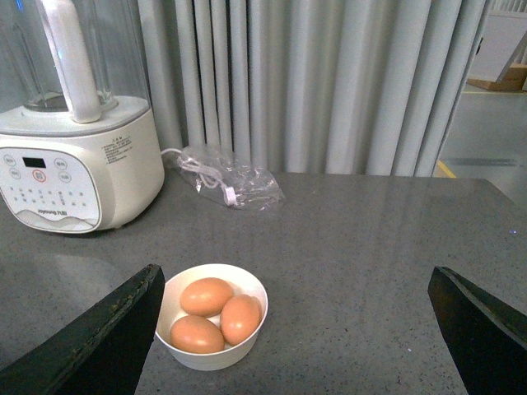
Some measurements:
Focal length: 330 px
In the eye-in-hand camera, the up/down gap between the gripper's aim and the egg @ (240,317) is 19.7 centimeters down.
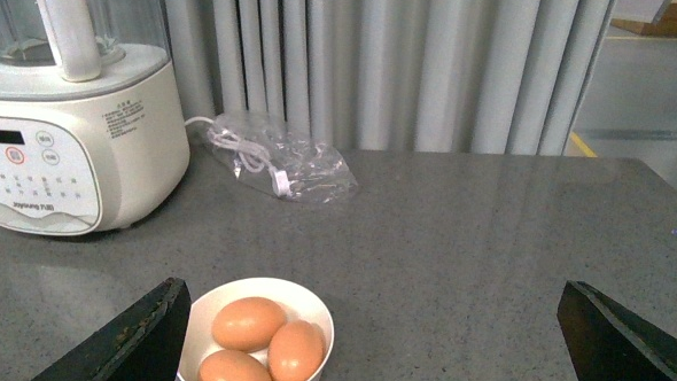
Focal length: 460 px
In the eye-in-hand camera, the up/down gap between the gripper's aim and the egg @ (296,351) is 19.7 centimeters down.
